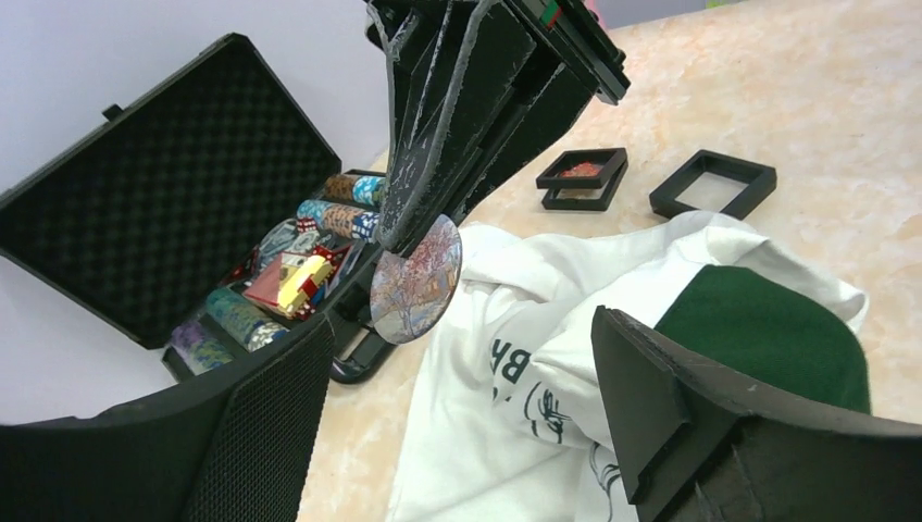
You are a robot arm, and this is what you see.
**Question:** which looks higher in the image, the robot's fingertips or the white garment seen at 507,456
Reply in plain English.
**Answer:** In the image, the robot's fingertips appear higher than the white garment seen at 507,456.

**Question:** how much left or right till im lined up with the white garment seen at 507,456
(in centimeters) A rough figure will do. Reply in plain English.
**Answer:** Taken left-right from the claw, the white garment seen at 507,456 is located 3 centimeters right.

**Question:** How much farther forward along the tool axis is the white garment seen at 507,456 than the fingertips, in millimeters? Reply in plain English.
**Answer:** The gripper's remaining advance to be level with the white garment seen at 507,456 is 23 millimeters.

